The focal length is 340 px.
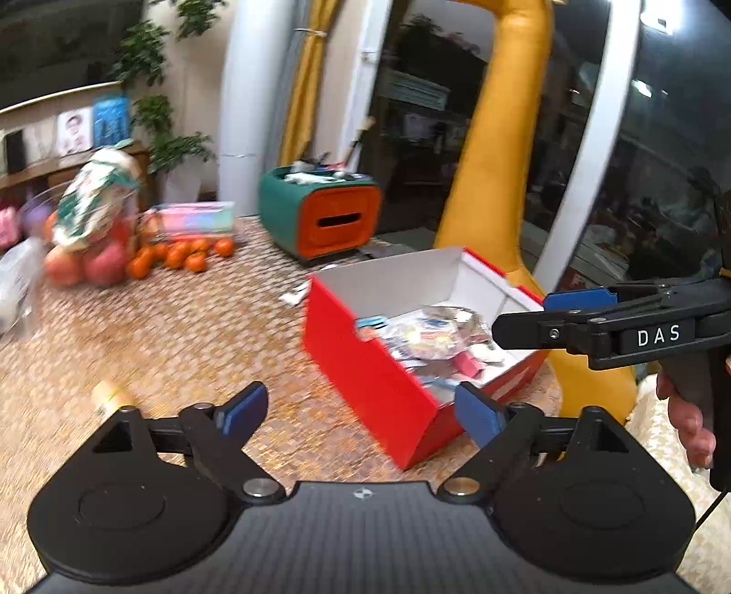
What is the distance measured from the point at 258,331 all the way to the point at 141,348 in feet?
0.537

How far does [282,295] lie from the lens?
52.4cm

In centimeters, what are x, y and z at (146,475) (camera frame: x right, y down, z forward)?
(-4.5, 3.5, 5.4)

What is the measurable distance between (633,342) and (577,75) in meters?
1.336

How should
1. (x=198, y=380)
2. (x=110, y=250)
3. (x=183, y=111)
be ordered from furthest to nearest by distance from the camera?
(x=183, y=111)
(x=110, y=250)
(x=198, y=380)

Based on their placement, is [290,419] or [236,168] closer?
[290,419]

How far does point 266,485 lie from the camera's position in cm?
6.0

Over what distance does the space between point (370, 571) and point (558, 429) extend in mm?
72

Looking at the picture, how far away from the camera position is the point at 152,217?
1.846 feet

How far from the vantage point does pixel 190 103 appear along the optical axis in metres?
1.397

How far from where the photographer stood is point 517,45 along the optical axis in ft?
1.522

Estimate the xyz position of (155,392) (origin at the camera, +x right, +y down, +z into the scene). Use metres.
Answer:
(-0.233, 0.099, 0.327)

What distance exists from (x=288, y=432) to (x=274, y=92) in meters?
1.622

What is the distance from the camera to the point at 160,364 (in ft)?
1.185

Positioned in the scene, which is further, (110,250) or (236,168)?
(236,168)

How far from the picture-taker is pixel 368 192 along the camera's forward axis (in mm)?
605

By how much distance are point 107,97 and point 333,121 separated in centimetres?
125.3

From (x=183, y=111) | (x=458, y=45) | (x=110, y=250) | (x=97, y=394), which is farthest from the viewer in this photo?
(x=458, y=45)

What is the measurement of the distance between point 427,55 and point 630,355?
2.202 meters

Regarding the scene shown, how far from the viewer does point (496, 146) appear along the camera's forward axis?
579mm

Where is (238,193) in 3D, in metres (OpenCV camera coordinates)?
(-0.648, -0.583, 1.656)

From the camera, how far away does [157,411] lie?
0.309 meters

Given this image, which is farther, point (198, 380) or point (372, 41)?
point (372, 41)
